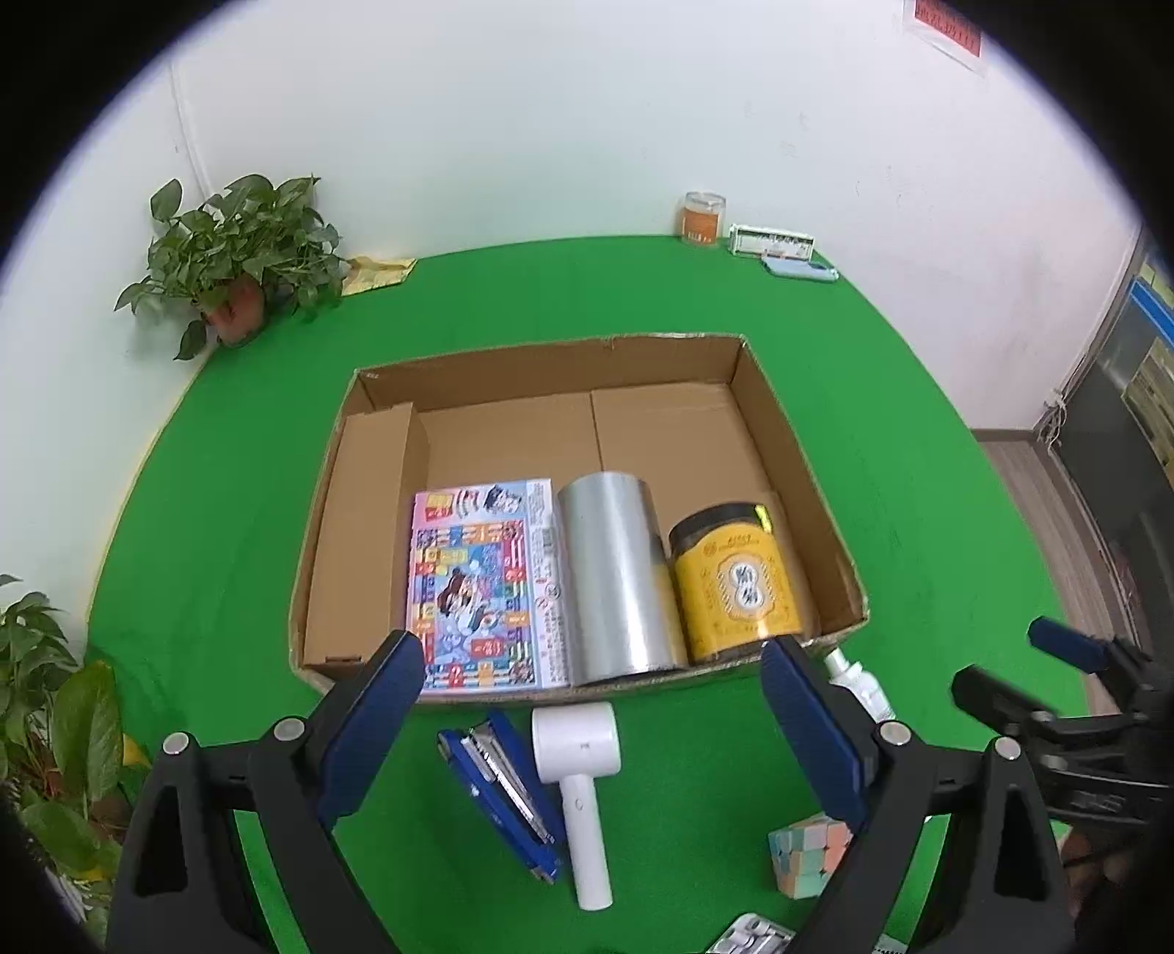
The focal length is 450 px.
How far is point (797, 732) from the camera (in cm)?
8.5
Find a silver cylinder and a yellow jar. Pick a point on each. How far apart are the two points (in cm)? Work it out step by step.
Silver cylinder: pixel (616, 579), depth ≈ 30.7 cm
Yellow jar: pixel (734, 587), depth ≈ 29.7 cm
Offset across the image ≈ 8.1 cm
Depth offset = 30.7 - 29.7 = 1.0 cm
Total distance = sqrt(offset across the image^2 + depth offset^2) = sqrt(8.1^2 + 1.0^2) = 8.2 cm
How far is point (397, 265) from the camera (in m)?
0.77
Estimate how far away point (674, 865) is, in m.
0.26
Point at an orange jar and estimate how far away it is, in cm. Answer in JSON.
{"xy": [704, 219], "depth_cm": 72.3}
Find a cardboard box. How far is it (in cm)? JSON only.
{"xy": [799, 470], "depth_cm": 38.2}
